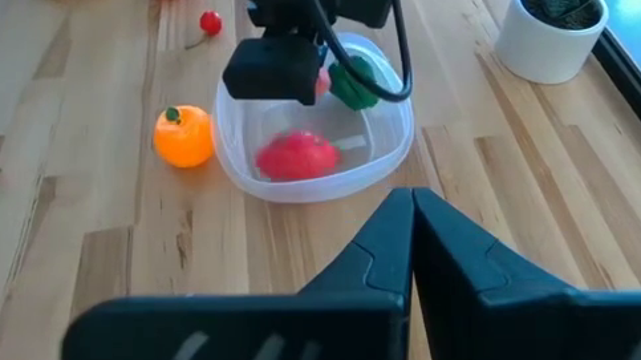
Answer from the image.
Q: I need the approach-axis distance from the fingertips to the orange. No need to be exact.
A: around 25 cm
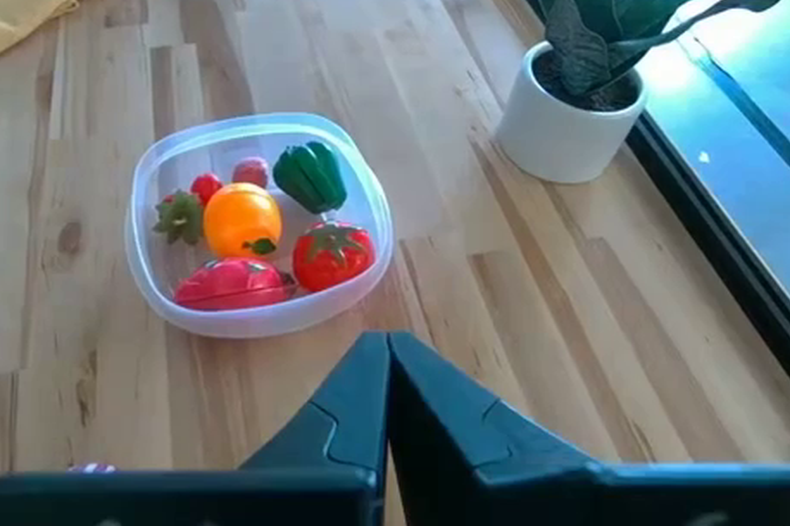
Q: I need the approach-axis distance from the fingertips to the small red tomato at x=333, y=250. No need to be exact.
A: around 26 cm
